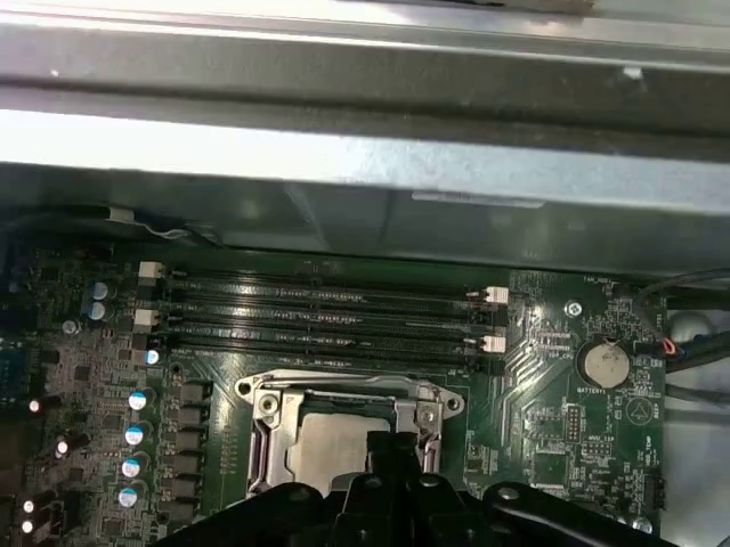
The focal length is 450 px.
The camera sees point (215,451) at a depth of 201 mm.
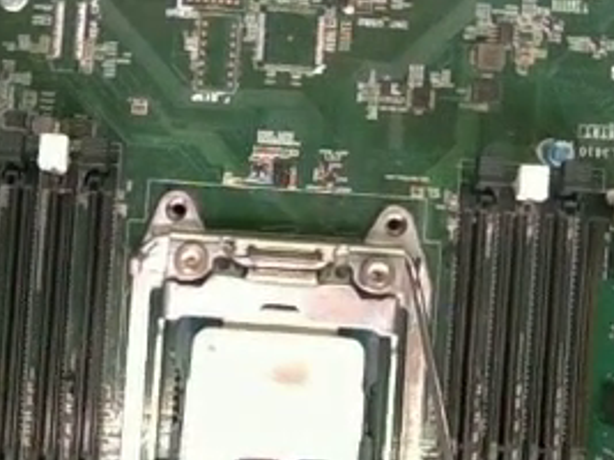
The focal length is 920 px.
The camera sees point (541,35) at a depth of 236 mm.
